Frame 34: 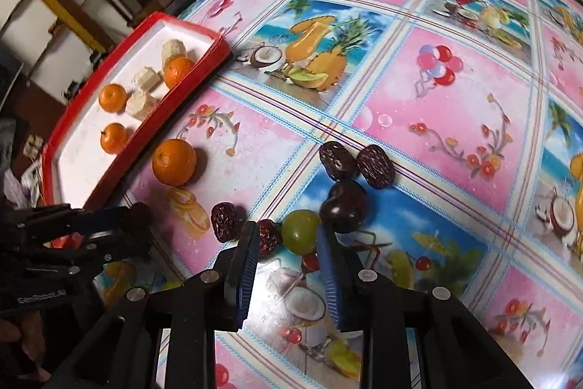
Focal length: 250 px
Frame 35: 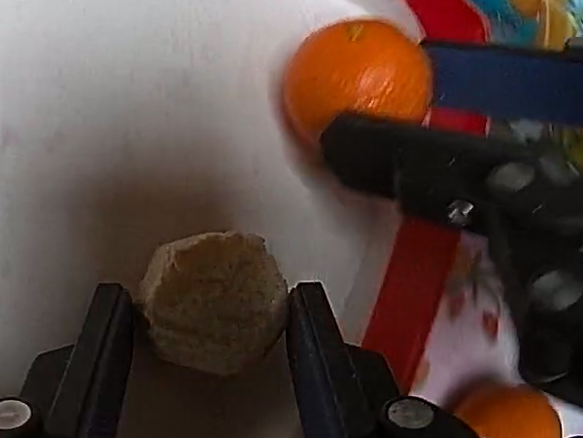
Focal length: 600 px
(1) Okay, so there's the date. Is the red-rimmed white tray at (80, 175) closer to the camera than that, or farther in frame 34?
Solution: farther
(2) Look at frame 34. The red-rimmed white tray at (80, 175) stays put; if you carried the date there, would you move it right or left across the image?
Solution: left
